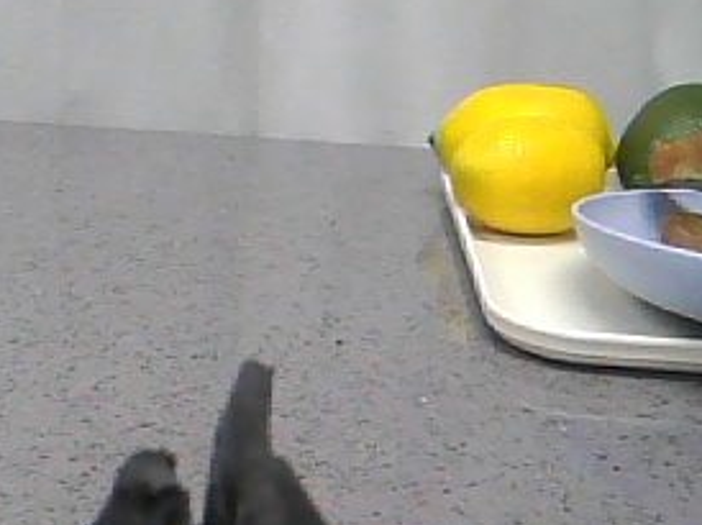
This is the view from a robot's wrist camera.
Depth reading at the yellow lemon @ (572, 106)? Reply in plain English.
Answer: The range from the camera to the yellow lemon @ (572, 106) is 63 centimeters.
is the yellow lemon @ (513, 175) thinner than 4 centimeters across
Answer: No.
